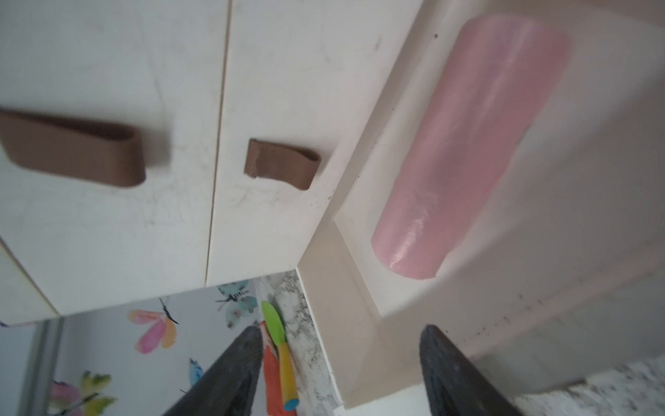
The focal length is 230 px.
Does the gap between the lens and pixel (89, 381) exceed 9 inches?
yep

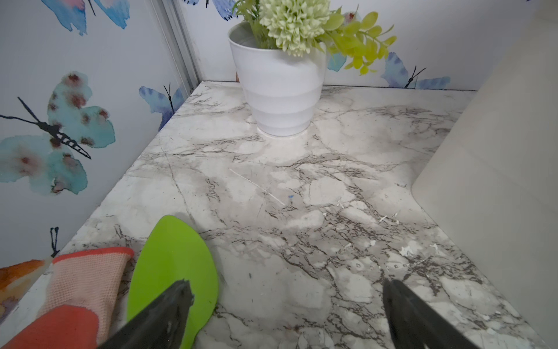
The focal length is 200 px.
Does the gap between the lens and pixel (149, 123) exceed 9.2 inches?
yep

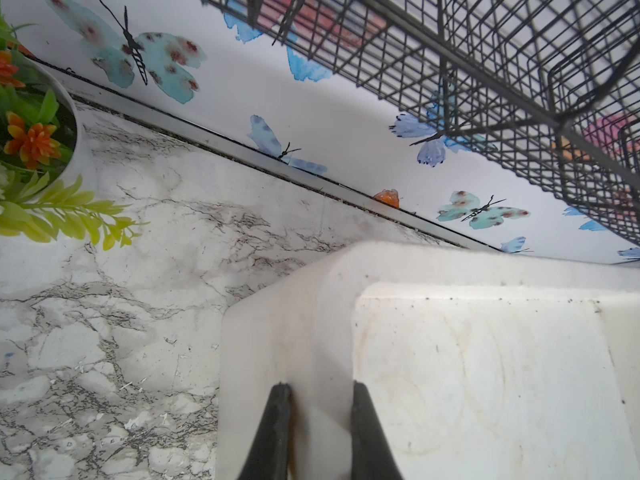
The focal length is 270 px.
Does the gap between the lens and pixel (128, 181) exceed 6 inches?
yep

